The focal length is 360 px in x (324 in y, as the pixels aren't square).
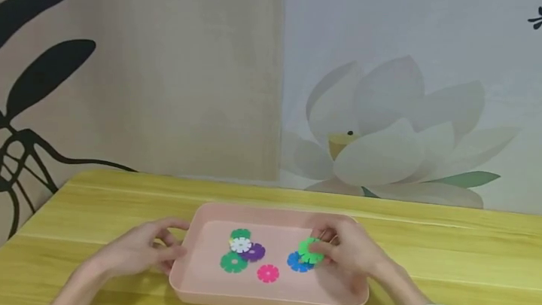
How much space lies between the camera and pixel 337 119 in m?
0.61

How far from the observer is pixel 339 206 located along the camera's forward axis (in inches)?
26.22

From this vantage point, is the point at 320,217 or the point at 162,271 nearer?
the point at 162,271

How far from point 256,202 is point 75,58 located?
38.8cm

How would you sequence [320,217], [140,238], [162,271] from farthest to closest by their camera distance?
[320,217] → [162,271] → [140,238]

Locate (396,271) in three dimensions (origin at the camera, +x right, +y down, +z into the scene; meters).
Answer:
(0.154, 0.162, 0.433)

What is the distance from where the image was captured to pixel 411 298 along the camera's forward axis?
1.316ft

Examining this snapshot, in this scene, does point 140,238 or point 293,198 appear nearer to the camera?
point 140,238

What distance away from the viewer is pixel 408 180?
671mm

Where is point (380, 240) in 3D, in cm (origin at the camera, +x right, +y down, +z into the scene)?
(18.5, 16.3, 59.4)

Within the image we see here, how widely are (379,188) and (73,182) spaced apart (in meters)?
0.58

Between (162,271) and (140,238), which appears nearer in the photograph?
(140,238)

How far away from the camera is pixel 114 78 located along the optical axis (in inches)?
23.58

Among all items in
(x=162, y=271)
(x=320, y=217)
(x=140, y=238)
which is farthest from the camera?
(x=320, y=217)

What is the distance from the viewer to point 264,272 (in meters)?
0.54

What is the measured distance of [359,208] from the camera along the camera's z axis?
0.67m

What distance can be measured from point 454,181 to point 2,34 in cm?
76.3

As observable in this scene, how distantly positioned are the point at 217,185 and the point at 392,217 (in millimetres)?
339

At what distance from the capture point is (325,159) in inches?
26.15

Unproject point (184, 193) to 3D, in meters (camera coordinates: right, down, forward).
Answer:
(-0.156, 0.083, 0.670)

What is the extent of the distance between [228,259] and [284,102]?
290 millimetres

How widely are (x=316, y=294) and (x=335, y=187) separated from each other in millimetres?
258

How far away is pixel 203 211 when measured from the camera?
622 mm
